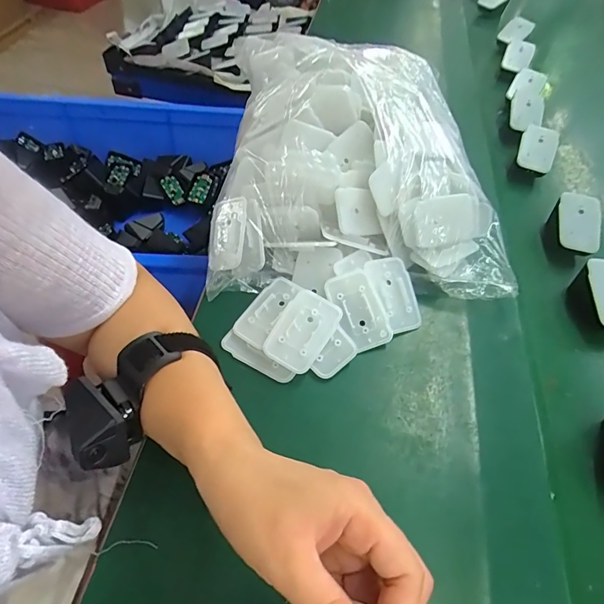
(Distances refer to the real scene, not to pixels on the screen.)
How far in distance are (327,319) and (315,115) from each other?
0.667 feet

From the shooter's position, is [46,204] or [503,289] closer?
[46,204]

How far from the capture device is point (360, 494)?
0.196 metres

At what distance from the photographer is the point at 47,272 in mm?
243

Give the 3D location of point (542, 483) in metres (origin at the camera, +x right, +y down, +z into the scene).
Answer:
(0.177, 0.133, 0.304)

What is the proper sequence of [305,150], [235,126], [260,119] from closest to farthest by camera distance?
[305,150]
[260,119]
[235,126]

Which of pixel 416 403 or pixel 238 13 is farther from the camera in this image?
pixel 238 13

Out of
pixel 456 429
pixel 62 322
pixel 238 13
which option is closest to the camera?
pixel 62 322

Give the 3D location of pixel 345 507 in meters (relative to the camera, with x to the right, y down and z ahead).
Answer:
(0.020, 0.095, 0.190)

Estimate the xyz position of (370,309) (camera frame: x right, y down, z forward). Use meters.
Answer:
(0.060, 0.007, 0.360)

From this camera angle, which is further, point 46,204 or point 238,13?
point 238,13

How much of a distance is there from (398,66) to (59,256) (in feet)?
1.222

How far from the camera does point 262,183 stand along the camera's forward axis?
380 millimetres

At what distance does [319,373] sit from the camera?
1.109 ft

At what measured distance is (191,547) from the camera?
267mm

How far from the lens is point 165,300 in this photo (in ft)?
1.058

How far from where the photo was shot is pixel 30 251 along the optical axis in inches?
9.02

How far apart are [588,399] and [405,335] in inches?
6.21

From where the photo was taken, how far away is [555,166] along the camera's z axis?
48.1cm

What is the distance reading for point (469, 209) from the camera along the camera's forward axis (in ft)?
1.274

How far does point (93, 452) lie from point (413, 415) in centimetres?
22.7

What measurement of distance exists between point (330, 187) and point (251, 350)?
0.541 ft

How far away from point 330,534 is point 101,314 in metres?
0.209
